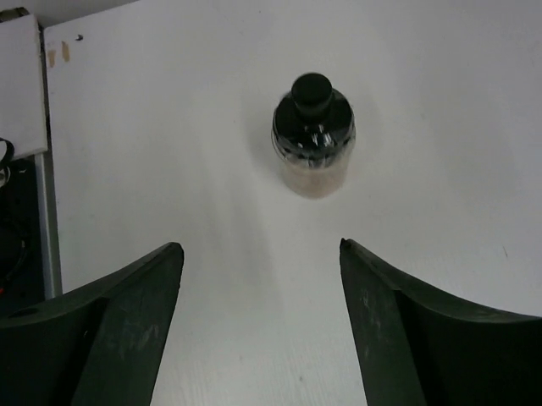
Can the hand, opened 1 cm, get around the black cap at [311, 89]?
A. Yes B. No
B
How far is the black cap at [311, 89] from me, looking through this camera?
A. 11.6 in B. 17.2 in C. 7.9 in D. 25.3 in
C
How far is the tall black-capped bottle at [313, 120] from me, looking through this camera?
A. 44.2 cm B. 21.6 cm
B
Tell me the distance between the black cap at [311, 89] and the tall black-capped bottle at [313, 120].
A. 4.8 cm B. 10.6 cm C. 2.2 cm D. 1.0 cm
C
